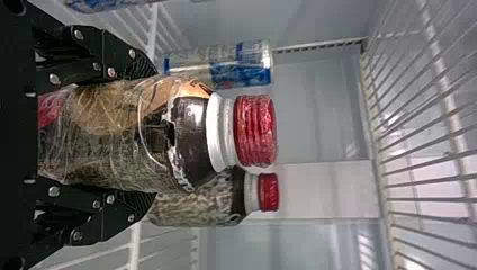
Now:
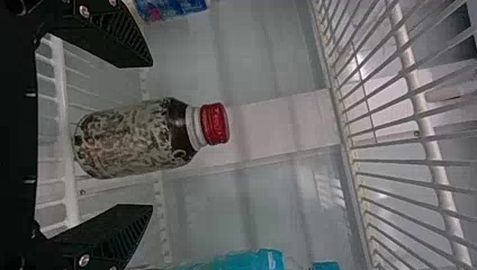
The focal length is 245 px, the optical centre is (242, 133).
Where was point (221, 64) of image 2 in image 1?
hidden
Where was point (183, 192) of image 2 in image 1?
[217, 240]
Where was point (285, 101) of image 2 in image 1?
[327, 166]
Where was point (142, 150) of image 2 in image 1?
[203, 209]
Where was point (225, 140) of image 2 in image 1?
[277, 208]
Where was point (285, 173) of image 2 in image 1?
[319, 237]
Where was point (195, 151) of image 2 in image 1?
[246, 214]
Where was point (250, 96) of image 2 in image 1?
[293, 155]
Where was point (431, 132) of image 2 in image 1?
out of view
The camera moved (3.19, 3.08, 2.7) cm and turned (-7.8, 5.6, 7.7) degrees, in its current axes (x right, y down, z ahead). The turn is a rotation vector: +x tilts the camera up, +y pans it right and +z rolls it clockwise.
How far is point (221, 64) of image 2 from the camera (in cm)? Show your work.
In image 1: hidden, so can't triangulate
Estimated depth ≈ 39.3 cm
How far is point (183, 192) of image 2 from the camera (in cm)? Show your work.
In image 1: (217, 240)
Lens distortion: small
Corrected for the turn = (217, 240) rotated by (7.8, -5.6, -7.7) degrees = (206, 207)
Disparity in x = 206 − 183 = 23 px
Pixels from centre = 206 − 242 = -36 px
Depth = (focal length × move right − pixels from centre × move ahead) ÷ disparity = (245 × 3.19 − (-36) × 2.7) ÷ 23 = (781.55 − (-97.2)) ÷ 23 = 878.75 ÷ 23 = 38.2 cm
